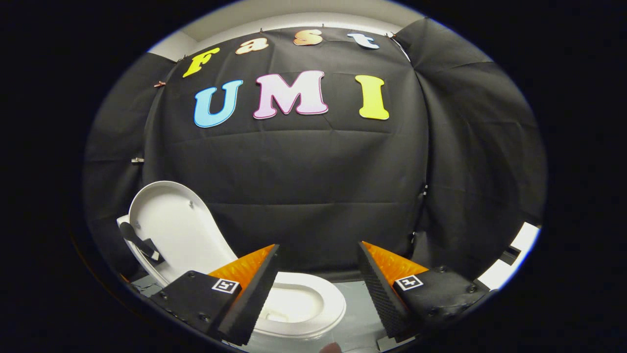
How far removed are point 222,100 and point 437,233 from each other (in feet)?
4.539

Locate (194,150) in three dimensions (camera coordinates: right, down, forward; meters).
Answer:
(-0.655, -0.200, 0.654)

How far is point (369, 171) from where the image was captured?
27.53 inches

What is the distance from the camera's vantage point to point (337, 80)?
63.0 cm

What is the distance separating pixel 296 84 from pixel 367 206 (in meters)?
0.753

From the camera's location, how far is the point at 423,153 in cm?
69.6

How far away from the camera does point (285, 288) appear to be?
1.318 feet

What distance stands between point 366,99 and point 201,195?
1004 millimetres

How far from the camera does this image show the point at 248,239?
0.723 metres

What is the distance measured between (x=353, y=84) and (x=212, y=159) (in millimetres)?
817

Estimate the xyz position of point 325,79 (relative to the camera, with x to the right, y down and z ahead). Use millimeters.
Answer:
(37, -580, 627)

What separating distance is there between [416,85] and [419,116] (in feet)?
0.817

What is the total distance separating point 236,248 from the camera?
0.730 m

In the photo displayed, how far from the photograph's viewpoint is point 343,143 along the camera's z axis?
681mm

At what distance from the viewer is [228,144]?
66.3 cm

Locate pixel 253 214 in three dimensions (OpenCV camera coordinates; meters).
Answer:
(-0.307, 0.168, 0.706)

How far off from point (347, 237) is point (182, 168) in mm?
987

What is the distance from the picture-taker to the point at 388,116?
26.20 inches
